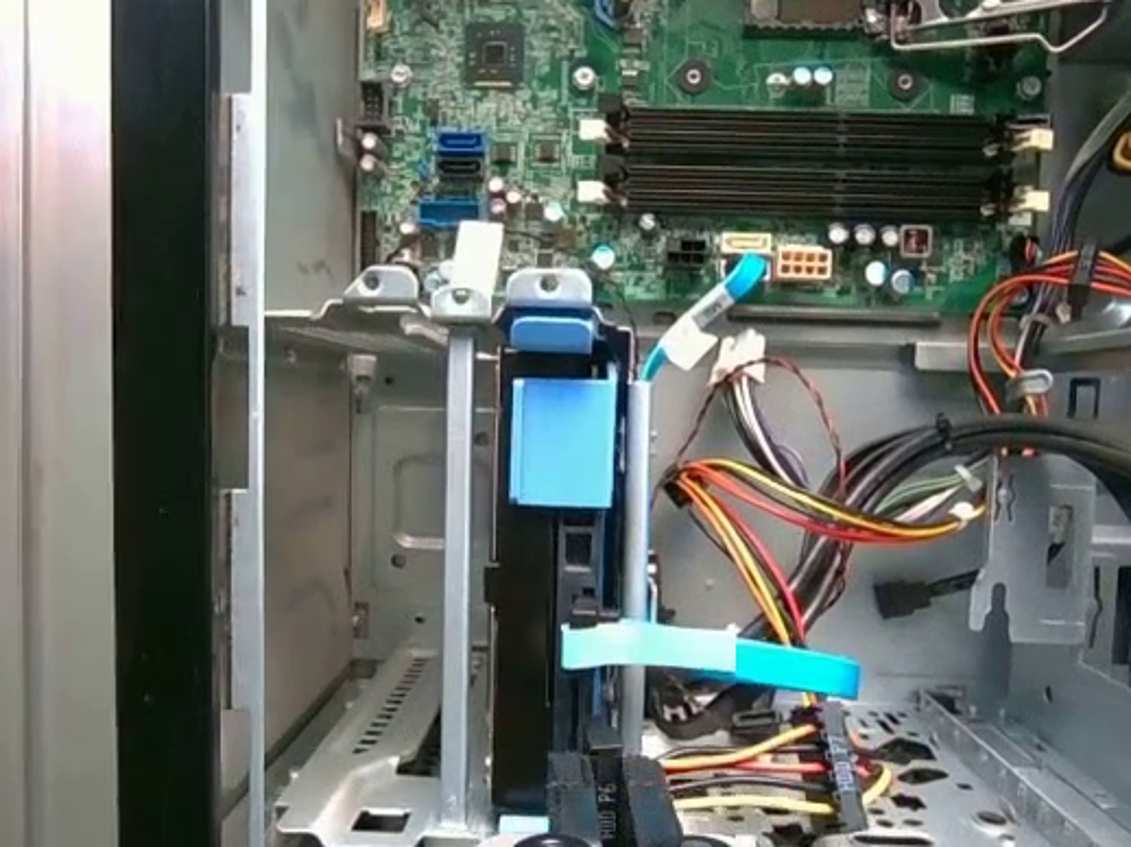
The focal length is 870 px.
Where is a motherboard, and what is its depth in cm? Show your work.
Location: (671, 99)
Edges: (359, 118), (1040, 118)
Size in pixels = 1040 - 359 = 681 px
Real size ≈ 23.5 cm
Depth = focal length × real size / size in pixels = 870 × 23.5 / 681 = 30.0 cm
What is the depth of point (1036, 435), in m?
0.253
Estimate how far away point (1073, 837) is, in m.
0.216
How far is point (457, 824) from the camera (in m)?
0.185
